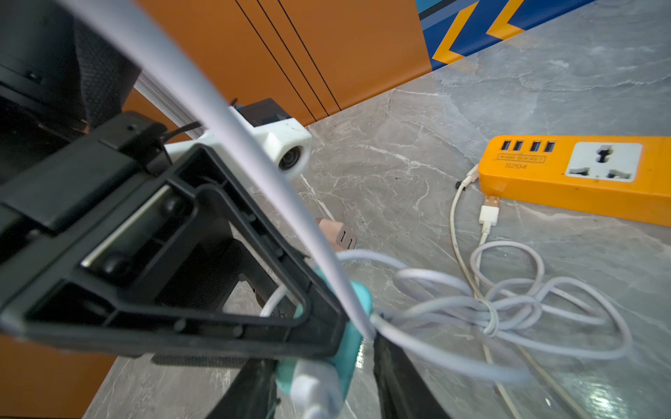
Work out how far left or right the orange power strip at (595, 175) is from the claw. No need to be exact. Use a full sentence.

Compared with the fingertips, the orange power strip at (595, 175) sits off to the side by 8 inches to the right.

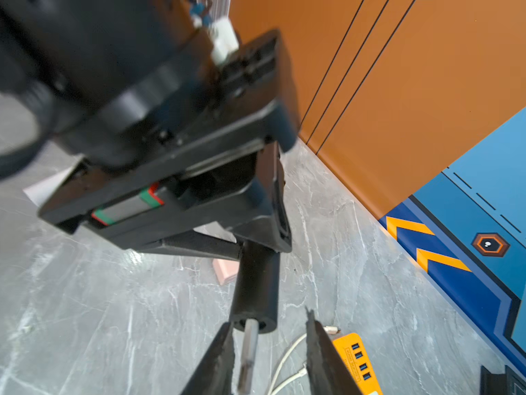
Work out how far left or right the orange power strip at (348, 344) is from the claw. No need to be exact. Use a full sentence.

Compared with the fingertips, the orange power strip at (348, 344) sits off to the side by 4 inches to the right.

